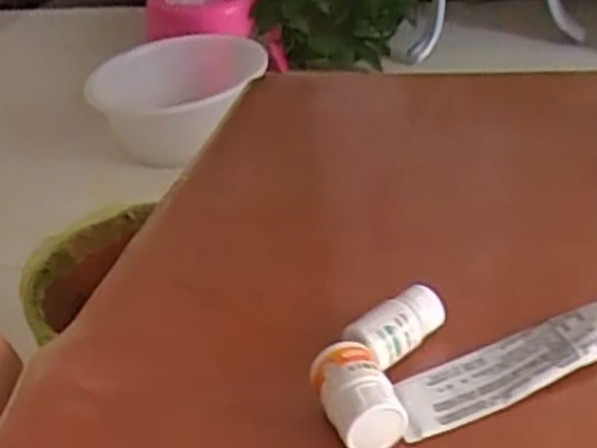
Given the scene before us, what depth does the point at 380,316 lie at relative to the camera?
0.40 meters

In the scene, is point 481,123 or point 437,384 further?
point 481,123

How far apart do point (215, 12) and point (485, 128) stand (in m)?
1.06

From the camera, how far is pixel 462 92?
68.4cm

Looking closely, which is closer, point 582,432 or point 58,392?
point 582,432

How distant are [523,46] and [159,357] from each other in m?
1.68

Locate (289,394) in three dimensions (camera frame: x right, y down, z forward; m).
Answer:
(-0.004, 0.086, 0.397)

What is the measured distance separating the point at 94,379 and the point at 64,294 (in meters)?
0.50

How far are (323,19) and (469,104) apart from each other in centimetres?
94.5

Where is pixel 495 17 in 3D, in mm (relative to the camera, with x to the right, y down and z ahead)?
(455, -476, 1832)

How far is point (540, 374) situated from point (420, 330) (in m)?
0.07

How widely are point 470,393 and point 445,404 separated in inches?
0.56

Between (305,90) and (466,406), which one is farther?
(305,90)

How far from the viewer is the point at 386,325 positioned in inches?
15.64

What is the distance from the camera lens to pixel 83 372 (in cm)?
43.1

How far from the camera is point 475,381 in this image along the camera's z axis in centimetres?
39.0

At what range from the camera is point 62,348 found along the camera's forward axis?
0.45 metres

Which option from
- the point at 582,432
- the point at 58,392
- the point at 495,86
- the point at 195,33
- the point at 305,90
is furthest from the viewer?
the point at 195,33

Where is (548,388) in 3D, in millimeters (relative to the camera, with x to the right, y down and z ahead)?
(123, 81, 382)

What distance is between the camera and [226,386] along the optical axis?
0.41 metres

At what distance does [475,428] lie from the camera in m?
0.37

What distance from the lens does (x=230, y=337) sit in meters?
0.46

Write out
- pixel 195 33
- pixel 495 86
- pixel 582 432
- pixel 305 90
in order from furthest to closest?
1. pixel 195 33
2. pixel 305 90
3. pixel 495 86
4. pixel 582 432
